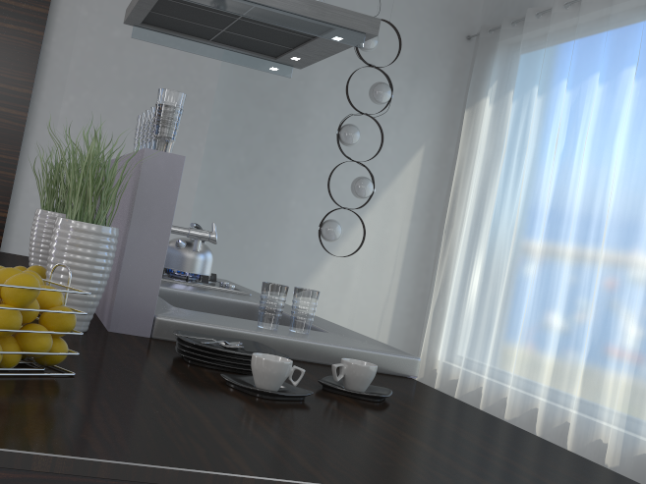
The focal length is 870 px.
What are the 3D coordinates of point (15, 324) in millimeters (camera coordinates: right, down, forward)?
(-474, 127, 1323)

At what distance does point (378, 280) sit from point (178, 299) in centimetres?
394

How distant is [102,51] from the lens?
5.29m

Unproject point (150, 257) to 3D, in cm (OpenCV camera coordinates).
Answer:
(-41, 4, 208)

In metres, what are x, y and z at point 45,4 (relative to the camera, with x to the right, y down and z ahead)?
(-1.66, -1.42, 5.10)

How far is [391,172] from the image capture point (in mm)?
6930

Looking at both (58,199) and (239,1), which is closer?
(58,199)

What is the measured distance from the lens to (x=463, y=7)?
7.07m

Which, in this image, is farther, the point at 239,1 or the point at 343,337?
the point at 239,1

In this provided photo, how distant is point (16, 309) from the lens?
131 cm

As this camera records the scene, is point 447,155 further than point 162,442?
Yes

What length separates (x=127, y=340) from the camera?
1969mm

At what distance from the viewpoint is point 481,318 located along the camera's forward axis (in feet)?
20.1

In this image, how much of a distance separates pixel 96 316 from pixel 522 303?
396cm

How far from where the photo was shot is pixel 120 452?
3.39 feet

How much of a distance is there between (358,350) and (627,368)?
2.85 metres

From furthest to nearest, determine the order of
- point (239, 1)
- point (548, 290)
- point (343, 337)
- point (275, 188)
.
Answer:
1. point (275, 188)
2. point (548, 290)
3. point (239, 1)
4. point (343, 337)

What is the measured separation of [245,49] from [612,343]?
2.55 m

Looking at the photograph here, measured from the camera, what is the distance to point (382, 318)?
6.97 meters

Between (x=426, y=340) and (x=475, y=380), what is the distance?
0.74 m

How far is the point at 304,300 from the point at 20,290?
109cm

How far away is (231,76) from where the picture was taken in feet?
21.2

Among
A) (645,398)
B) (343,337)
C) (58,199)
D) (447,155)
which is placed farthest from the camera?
(447,155)
